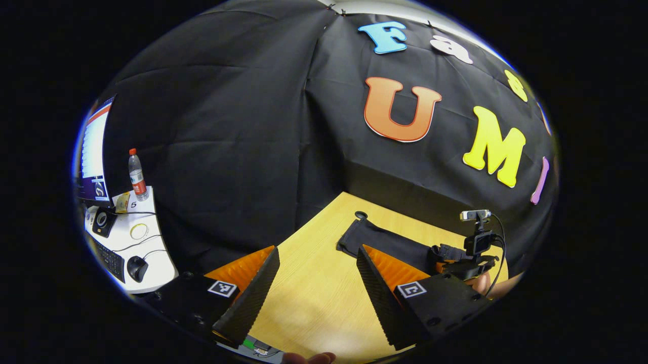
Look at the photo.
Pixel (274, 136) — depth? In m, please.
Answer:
about 0.650 m
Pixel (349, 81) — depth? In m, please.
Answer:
about 0.577 m
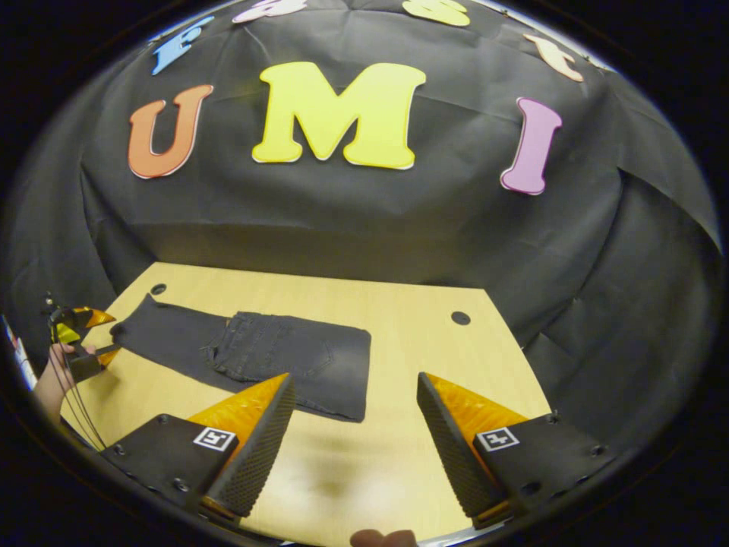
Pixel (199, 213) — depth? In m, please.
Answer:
about 0.503 m
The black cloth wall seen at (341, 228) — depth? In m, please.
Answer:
about 0.544 m
